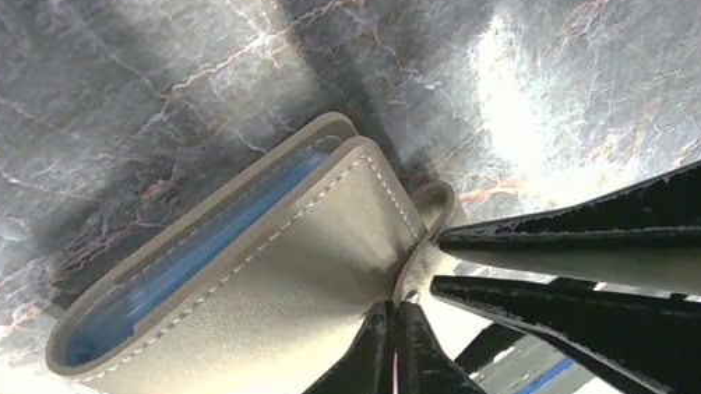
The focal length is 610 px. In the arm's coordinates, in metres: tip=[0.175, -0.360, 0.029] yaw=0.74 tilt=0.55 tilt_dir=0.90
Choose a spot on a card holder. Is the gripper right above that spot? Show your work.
Card holder: pixel (215, 323)
Spot straight below the gripper: (352, 255)
Error right in the image ≈ -0.041 m
Error up in the image ≈ 0.022 m, after correcting for the viewing angle (in raw pixels, the point is below the landing spot)
Image right, in the arm's axes = (cos(yaw), sin(yaw)) = (cos(0.74), sin(0.74)) = (0.738, 0.674)
Image up, in the arm's axes = (-sin(yaw), cos(yaw)) = (-0.674, 0.738)
Move = error right · image right + error up · image up = -0.041 · (0.738, 0.674) + 0.022 · (-0.674, 0.738) = (-0.045, -0.011) m
New position = tip + move = (0.175, -0.360) + (-0.045, -0.011) = (0.130, -0.371) m
Distance to move = √((-0.045)² + (-0.011)²) = 0.046 m
Lined up (within 0.02 m)? 0.046 ≥ 0.02, so no
